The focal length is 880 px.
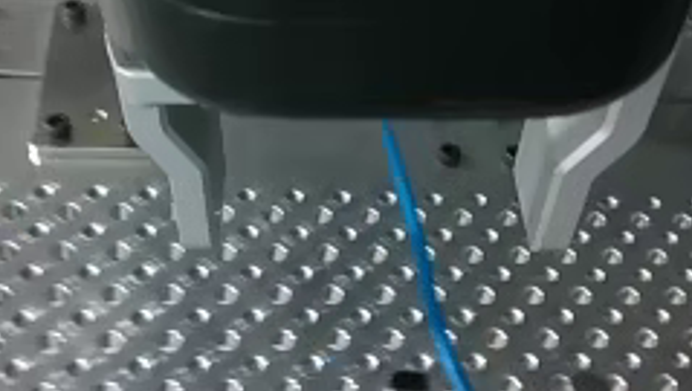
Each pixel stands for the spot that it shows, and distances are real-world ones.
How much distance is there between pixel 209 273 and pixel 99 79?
11.4cm

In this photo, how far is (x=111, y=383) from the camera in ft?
0.96

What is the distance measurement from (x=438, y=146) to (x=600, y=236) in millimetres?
79

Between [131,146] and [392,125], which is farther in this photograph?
[392,125]

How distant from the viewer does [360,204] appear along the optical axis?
14.42 inches

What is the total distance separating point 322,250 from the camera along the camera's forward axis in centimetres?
34.8

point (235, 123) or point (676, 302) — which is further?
point (235, 123)

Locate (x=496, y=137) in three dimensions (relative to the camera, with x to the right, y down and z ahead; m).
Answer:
(0.070, -0.027, 0.410)

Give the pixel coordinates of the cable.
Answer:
[421,270]

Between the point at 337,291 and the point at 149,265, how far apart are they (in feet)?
0.24

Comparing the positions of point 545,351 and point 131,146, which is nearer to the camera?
point 545,351

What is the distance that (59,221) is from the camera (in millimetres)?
334

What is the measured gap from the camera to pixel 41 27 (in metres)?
0.41

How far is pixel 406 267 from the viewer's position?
0.35 metres

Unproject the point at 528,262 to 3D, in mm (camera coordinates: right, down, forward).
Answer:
(74, 27, 360)

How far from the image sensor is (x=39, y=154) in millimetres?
354

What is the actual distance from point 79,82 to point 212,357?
0.15 m

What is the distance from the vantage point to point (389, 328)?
326 millimetres
